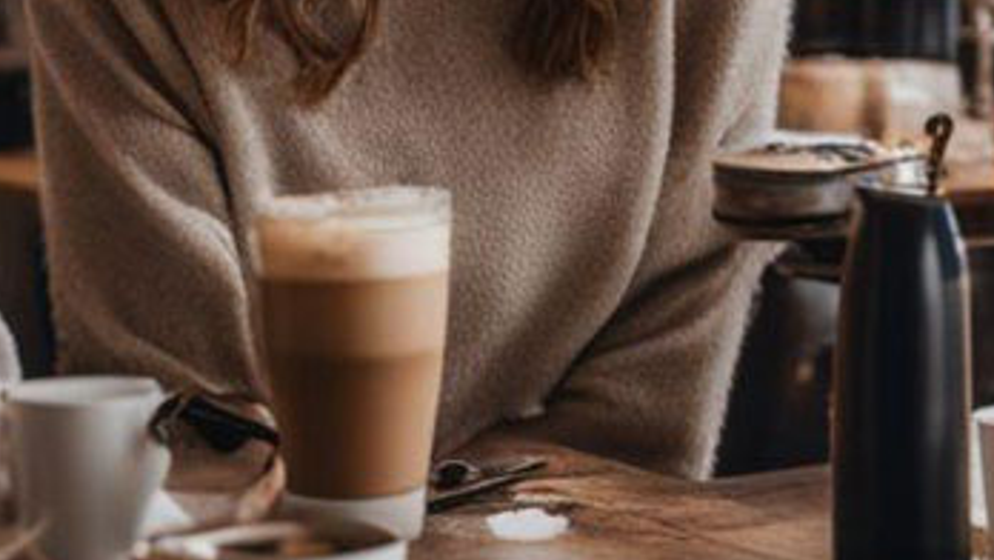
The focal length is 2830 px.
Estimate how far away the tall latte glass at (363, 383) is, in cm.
161.4
